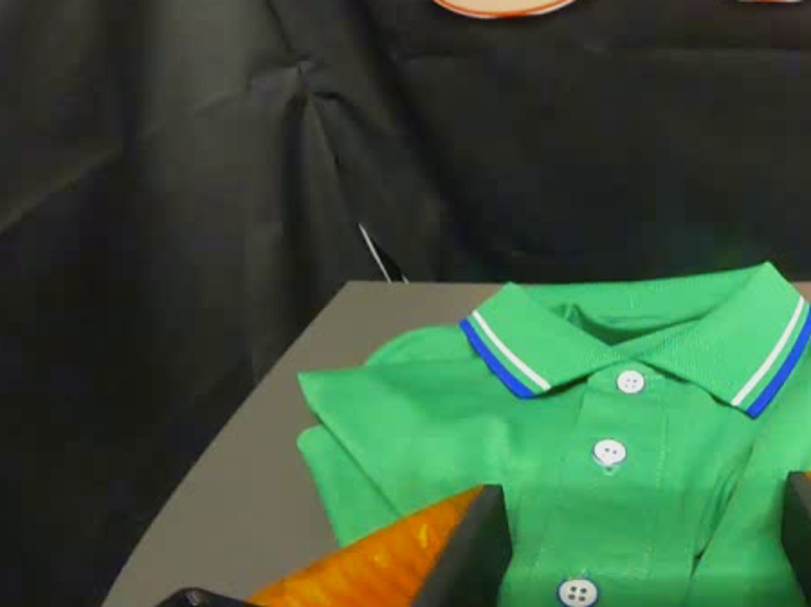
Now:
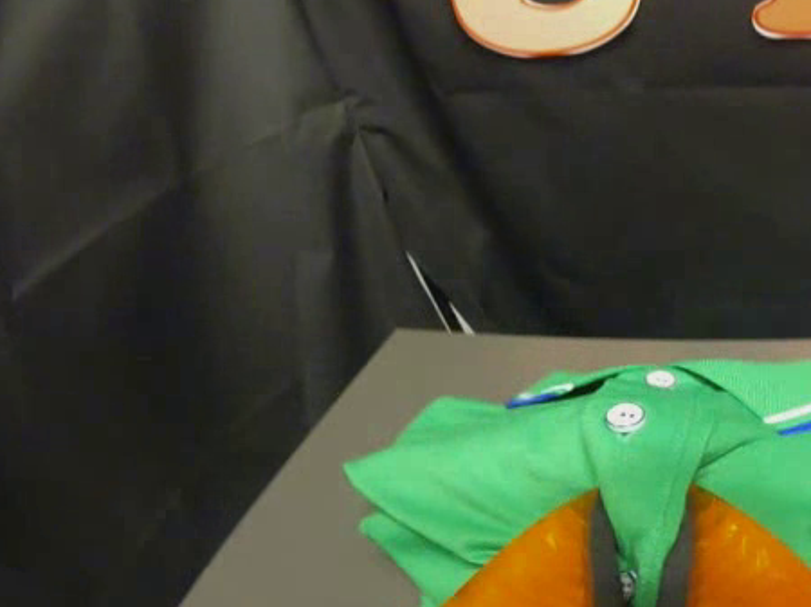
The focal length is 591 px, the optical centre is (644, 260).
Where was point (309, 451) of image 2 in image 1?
[247, 411]
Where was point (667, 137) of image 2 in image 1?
[629, 101]
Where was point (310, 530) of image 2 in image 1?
[252, 490]
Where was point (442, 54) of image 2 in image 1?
[400, 18]
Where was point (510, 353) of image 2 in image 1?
[469, 296]
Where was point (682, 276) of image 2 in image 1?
[642, 246]
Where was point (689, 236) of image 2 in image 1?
[650, 205]
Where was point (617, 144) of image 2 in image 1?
[577, 109]
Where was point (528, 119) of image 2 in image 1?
[487, 83]
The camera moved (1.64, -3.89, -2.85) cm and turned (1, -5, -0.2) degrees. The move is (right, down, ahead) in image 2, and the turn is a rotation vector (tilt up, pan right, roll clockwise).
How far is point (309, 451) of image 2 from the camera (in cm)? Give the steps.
Same point in image 1: (247, 411)
Lens distortion: too large to triangulate
Depth by eye ≈ 29.4 cm
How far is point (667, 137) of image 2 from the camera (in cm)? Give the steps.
Same point in image 1: (629, 101)
Lens distortion: too large to triangulate
Depth by eye ≈ 85.2 cm
